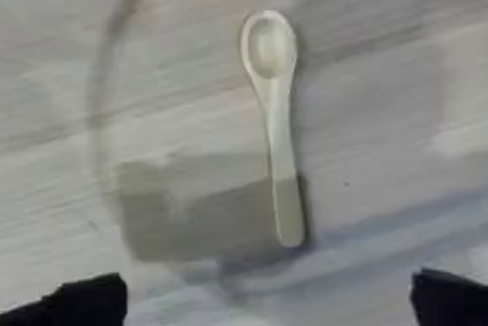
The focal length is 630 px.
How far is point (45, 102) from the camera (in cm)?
28.8
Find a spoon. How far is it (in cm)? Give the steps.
Position in the image: (269, 50)
Endpoints: (267, 11), (276, 235)
Span in the image = sqrt((276 - 267)**2 + (235 - 11)**2) = 224 px
Real span ~ 10.5 cm
Distance = focal length * real span / span in the image = 630 * 10.5 / 224 = 29.5 cm
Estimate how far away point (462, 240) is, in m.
0.322
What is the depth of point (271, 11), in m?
0.282
